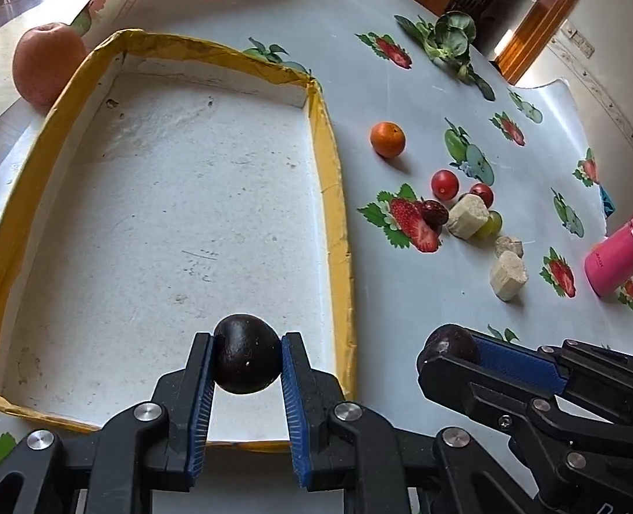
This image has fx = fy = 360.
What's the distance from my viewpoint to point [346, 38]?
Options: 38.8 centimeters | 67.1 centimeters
38.8 centimeters

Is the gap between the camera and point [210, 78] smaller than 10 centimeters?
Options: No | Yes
No

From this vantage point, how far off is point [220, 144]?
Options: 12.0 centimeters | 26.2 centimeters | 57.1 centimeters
26.2 centimeters

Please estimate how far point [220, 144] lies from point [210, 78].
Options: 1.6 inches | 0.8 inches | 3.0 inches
3.0 inches

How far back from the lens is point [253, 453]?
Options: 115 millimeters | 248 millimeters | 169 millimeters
169 millimeters

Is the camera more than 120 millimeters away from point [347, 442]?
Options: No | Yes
No

